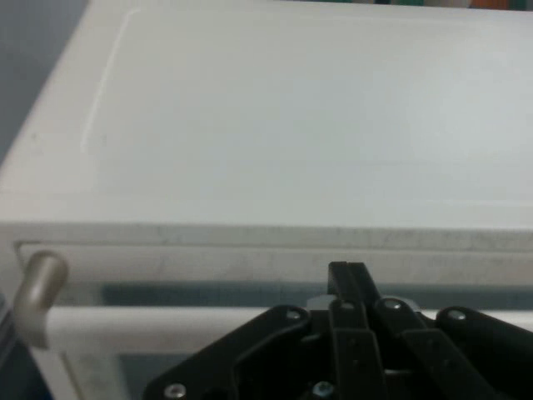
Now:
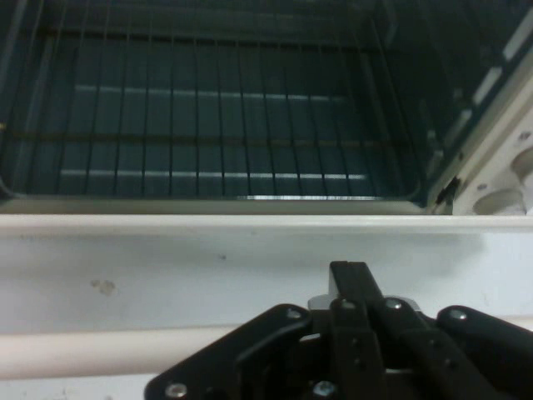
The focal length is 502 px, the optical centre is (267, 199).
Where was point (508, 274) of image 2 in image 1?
out of view
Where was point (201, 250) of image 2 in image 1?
out of view
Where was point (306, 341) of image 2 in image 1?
moved
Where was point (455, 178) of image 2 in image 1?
out of view
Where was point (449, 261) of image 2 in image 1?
out of view
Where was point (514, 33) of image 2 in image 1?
out of view
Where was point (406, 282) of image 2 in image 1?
out of view
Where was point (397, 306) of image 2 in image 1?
on the gripper
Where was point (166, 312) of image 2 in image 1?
out of view
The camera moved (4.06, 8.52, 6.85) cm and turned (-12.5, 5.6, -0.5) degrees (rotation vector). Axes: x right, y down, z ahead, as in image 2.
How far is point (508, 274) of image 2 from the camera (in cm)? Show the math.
Same point in image 1: out of view, so can't triangulate
Depth by eye ≈ 49.0 cm
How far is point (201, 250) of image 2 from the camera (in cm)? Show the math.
Same point in image 1: out of view, so can't triangulate
Depth by eye ≈ 46.9 cm
